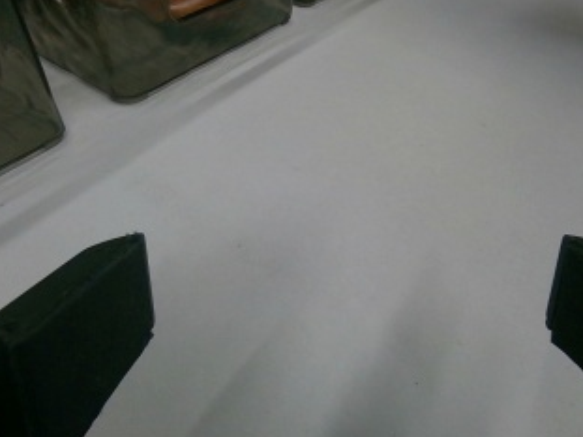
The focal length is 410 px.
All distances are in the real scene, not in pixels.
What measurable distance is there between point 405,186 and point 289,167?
2.20 inches

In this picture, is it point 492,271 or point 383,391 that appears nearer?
point 383,391

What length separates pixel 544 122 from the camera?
0.793ft

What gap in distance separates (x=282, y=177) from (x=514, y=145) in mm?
137

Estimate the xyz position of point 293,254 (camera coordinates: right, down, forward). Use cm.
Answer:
(0.1, 1.4, 15.9)

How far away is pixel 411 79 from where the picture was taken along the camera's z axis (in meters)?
0.258

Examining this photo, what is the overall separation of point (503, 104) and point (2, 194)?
0.270 meters

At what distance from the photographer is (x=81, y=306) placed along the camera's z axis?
6.6 centimetres

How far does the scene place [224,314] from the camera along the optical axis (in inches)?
5.49

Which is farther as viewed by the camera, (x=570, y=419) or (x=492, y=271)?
(x=492, y=271)

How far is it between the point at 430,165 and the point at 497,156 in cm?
4.3

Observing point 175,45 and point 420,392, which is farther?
point 175,45

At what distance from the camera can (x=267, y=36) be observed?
272 millimetres

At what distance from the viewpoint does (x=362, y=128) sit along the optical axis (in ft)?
0.714

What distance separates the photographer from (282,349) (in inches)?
5.23

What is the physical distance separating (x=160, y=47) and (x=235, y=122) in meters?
0.052

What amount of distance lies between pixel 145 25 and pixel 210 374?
0.158m

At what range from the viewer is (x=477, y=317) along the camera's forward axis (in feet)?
0.484

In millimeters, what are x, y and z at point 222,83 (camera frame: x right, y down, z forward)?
(-39, -76, 230)

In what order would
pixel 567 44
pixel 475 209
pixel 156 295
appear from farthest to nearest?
1. pixel 567 44
2. pixel 475 209
3. pixel 156 295

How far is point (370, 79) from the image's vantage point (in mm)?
252

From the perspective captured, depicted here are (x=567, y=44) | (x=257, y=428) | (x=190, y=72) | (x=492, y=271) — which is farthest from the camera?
(x=567, y=44)

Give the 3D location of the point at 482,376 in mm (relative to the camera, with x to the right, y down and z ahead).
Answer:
(65, 53, 133)
